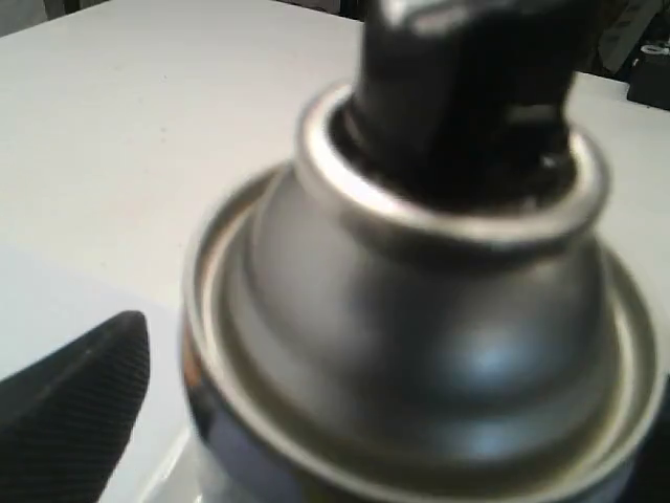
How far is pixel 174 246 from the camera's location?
0.838 ft

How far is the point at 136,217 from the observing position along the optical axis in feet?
0.88

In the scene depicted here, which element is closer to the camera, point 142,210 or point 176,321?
point 176,321

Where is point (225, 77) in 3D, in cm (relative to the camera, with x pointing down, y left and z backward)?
(-11.7, 8.4, -40.2)

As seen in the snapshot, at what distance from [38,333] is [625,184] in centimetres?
33.8

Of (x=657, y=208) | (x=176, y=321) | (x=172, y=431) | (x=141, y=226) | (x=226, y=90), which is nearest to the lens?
(x=172, y=431)

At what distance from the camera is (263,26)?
1.612ft

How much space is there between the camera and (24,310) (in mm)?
218

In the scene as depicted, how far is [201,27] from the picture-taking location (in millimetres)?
474

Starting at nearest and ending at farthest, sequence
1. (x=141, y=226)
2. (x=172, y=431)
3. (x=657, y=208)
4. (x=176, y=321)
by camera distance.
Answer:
(x=172, y=431), (x=176, y=321), (x=141, y=226), (x=657, y=208)

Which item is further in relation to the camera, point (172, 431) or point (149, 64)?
point (149, 64)

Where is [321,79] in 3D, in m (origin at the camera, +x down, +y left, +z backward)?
(-0.121, 0.009, -0.420)

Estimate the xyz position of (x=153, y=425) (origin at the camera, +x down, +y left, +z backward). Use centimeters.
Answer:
(7.0, 6.3, -18.4)

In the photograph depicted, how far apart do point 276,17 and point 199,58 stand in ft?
0.42

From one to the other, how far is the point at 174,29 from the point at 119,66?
0.286 feet

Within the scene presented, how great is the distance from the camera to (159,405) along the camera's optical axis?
190 millimetres

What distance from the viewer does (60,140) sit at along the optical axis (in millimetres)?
315

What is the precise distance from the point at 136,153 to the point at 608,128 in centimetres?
33.8

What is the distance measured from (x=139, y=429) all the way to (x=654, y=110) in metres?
0.44

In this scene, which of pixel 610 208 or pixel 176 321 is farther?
pixel 610 208

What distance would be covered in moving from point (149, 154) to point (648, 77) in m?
0.38

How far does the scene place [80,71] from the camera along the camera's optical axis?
0.39 m

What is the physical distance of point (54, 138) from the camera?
0.32 metres
